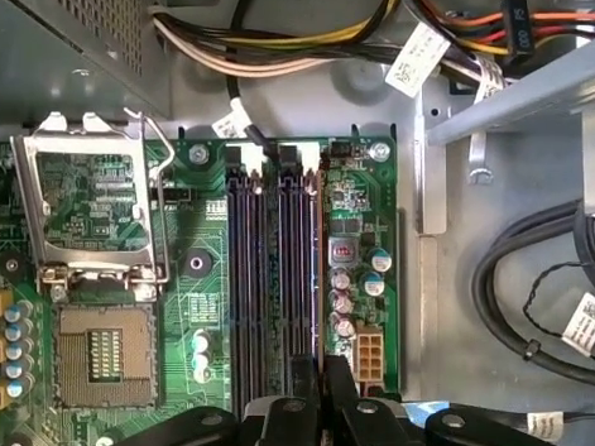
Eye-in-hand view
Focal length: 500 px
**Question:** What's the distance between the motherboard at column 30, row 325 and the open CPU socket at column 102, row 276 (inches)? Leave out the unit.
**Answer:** 1.4

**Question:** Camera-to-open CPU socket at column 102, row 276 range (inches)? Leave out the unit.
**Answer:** 7.7

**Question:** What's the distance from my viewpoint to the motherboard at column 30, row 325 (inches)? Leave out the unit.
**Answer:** 7.8

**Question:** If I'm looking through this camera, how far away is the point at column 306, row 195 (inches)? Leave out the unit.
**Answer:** 7.3

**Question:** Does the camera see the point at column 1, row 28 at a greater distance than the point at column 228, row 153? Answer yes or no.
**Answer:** No.

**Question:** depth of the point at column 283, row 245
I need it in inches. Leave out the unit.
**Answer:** 7.7

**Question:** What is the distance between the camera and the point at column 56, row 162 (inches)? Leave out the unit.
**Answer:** 7.7

